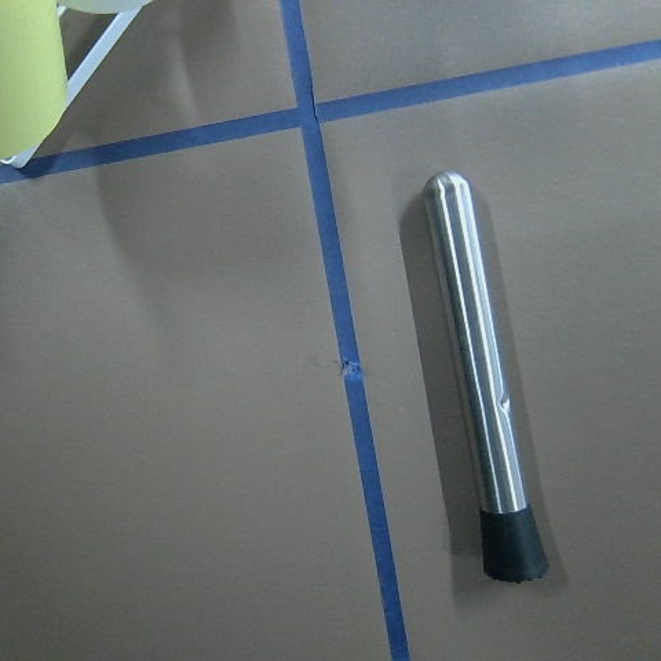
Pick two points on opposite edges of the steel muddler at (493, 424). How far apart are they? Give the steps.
True span ≈ 20.6 cm
Edges: (454, 173), (518, 581)
Apparent span = √((518 − 454)² + (581 − 173)²) = 413 px
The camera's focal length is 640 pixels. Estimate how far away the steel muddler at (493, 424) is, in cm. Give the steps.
Depth = focal length × true span ÷ apparent span = 640 × 20.6 ÷ 413 = 31.9 cm
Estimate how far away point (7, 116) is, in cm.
23.0
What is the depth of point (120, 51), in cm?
33.0
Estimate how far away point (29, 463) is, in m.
0.348
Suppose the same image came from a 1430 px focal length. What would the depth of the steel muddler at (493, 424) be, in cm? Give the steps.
Depth = focal length × true span ÷ apparent span = 1430 × 20.6 ÷ 413 = 71.3 cm
